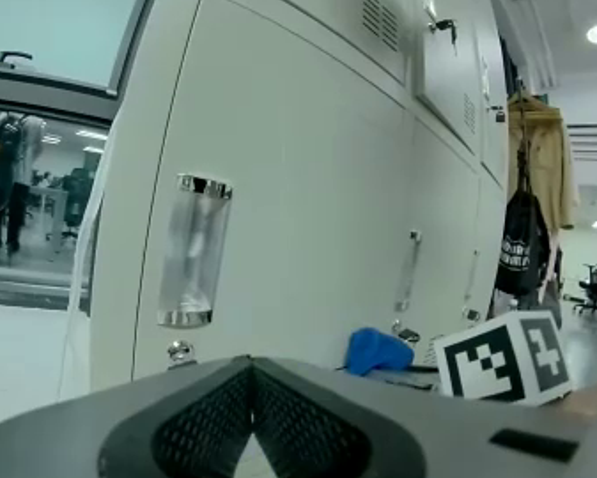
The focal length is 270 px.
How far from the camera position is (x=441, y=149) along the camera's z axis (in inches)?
15.24

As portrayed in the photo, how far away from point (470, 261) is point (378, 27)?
0.476m

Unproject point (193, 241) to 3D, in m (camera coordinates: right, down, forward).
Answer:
(-0.072, 0.002, 0.174)

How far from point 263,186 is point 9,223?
0.938m

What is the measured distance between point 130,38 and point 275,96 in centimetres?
86.6

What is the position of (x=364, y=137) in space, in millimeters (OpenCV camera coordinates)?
(70, -105, 269)

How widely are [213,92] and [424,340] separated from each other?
48.3cm

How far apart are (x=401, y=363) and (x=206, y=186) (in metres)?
0.270

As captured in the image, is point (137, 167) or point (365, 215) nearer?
point (137, 167)

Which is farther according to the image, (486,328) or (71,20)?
(71,20)

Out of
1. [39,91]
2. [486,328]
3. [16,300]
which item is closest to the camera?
[486,328]

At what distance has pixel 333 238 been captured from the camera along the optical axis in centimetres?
25.9

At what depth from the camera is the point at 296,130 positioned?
215 mm

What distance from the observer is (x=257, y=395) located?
0.332 feet

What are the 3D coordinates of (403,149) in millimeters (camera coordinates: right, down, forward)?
(131, -108, 318)

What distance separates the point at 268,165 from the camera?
0.203m

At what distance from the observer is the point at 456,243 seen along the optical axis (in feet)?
1.520

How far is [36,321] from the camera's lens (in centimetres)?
54.7

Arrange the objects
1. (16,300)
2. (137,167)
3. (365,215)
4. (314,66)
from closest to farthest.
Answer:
(137,167) → (314,66) → (365,215) → (16,300)

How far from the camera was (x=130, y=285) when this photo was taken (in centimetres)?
14.9

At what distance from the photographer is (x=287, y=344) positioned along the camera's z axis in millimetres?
244

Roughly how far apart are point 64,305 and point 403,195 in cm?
95.1

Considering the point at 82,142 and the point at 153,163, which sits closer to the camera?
the point at 153,163
